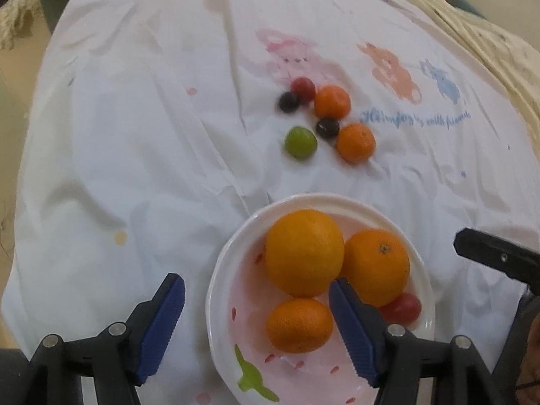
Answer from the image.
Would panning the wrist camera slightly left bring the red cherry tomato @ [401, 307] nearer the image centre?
no

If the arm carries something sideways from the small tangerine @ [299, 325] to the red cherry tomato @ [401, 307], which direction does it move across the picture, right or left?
right

